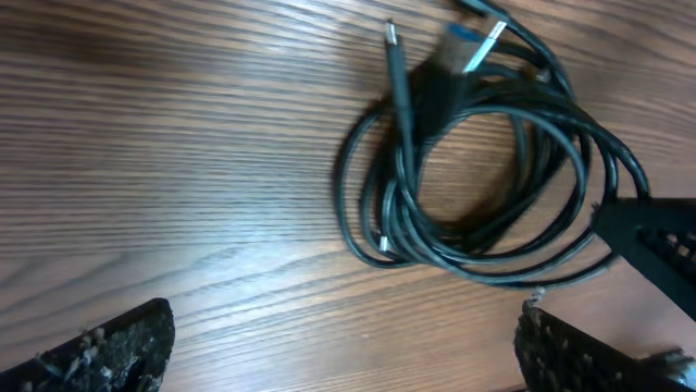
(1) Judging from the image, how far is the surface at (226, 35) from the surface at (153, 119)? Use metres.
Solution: 0.043 metres
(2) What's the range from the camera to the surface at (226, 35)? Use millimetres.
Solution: 131 millimetres
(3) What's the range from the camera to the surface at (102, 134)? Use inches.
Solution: 5.3 inches
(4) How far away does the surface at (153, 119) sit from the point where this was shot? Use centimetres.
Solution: 13.7 centimetres
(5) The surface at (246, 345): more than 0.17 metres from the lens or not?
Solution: yes
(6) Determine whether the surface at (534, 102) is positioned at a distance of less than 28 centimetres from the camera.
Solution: yes
